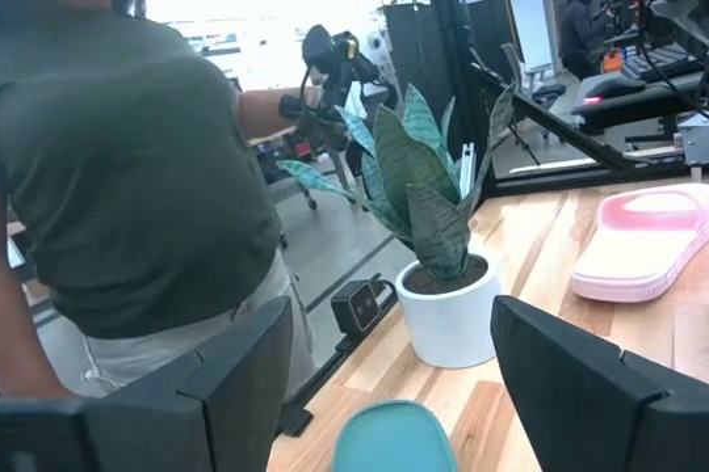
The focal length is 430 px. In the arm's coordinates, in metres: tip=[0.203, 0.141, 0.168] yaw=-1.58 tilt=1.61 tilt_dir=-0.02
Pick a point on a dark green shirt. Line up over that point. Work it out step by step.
Dark green shirt: pixel (116, 156)
Where the gripper would land: below the image
Gap right in the image ≈ -0.260 m
Gap up in the image ≈ 0.361 m
Image right, in the arm's axes = (cos(yaw), sin(yaw)) = (cos(-1.58), sin(-1.58)) = (-0.009, -1.000)
Image up, in the arm's axes = (-sin(yaw), cos(yaw)) = (1.000, -0.009)
Move = gap right · image right + gap up · image up = -0.260 · (-0.009, -1.000) + 0.361 · (1.000, -0.009) = (0.363, 0.257) m
Target = tip + move = (0.203, 0.141) + (0.363, 0.257) = (0.566, 0.398) m
Distance to move = √(0.363² + 0.257²) = 0.445 m
Lined up to begin with (within 0.02 m)? 0.445 ≥ 0.02, so no
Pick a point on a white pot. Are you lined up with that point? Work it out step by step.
White pot: pixel (449, 311)
Where the gripper would land: below the image
Gap right in the image ≈ 0.037 m
Gap up in the image ≈ 0.222 m
Image right, in the arm's axes = (cos(yaw), sin(yaw)) = (cos(-1.58), sin(-1.58)) = (-0.009, -1.000)
Image up, in the arm's axes = (-sin(yaw), cos(yaw)) = (1.000, -0.009)
Move = gap right · image right + gap up · image up = 0.037 · (-0.009, -1.000) + 0.222 · (1.000, -0.009) = (0.222, -0.039) m
Target = tip + move = (0.203, 0.141) + (0.222, -0.039) = (0.425, 0.102) m
Distance to move = √(0.222² + (-0.039)²) = 0.225 m
Lined up (within 0.02 m)? 0.225 ≥ 0.02, so no
